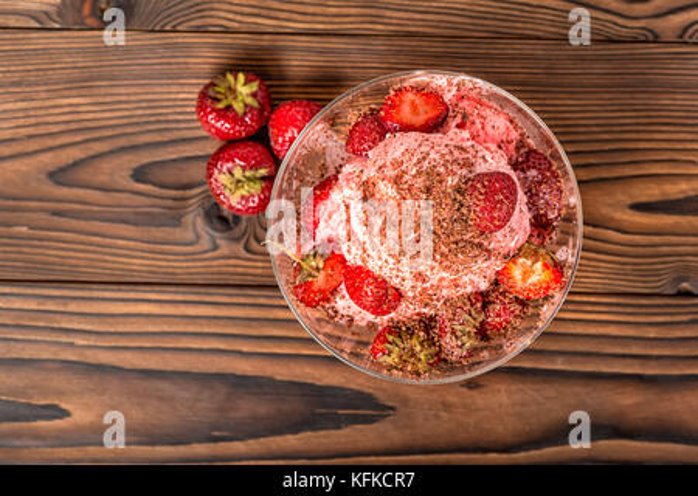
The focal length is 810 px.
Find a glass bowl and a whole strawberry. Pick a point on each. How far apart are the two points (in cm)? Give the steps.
Glass bowl: at (332, 152), depth ≈ 32.0 cm
Whole strawberry: at (241, 177), depth ≈ 33.1 cm
Gap across the image ≈ 3.9 cm
Depth gap = 33.1 - 32.0 = 1.1 cm
Distance = √(gap across the image² + depth gap²) = √(3.9² + 1.1²) = 4.1 cm
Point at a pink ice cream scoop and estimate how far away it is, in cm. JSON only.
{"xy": [422, 214], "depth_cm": 29.4}
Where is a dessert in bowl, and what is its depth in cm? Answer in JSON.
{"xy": [425, 227], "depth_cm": 29.5}
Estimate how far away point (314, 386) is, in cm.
35.3
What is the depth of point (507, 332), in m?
0.317
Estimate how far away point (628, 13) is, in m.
0.354
